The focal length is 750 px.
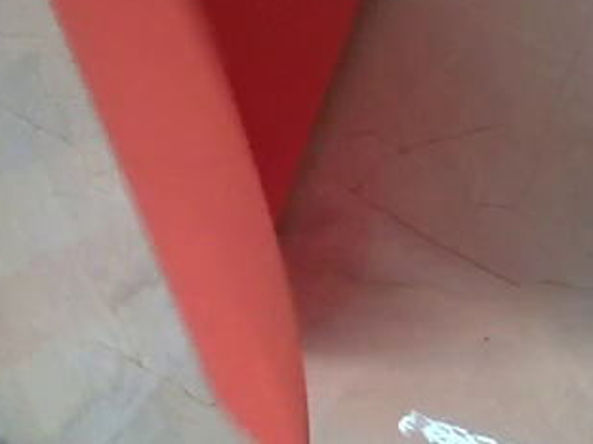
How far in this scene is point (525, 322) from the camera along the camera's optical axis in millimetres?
110

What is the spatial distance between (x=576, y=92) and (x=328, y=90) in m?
0.041

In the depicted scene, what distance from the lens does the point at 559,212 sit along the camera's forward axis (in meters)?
0.099

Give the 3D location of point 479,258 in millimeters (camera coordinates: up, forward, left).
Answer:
(-5, 111, -27)

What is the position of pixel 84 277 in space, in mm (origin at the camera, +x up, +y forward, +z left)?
(-16, 216, 61)

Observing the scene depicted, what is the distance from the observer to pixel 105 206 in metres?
0.189

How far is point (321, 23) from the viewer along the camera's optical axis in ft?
0.358

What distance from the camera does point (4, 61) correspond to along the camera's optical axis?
0.197m

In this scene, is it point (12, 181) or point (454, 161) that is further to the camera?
point (12, 181)

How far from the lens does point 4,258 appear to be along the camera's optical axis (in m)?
0.259

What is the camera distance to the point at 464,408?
12.7cm

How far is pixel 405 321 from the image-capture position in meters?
0.128

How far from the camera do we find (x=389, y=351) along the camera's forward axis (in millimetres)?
134

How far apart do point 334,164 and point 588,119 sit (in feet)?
0.148

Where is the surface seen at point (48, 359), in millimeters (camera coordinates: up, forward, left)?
(-49, 268, 89)

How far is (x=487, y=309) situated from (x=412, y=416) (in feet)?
0.108

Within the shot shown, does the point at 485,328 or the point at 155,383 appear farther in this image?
the point at 155,383

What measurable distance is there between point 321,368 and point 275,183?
0.137ft

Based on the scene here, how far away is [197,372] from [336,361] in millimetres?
56

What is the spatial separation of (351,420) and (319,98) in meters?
0.068

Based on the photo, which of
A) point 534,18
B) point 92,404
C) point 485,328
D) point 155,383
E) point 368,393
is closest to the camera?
point 534,18

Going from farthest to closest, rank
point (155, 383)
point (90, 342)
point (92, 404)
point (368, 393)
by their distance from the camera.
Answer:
point (92, 404) > point (90, 342) > point (155, 383) > point (368, 393)
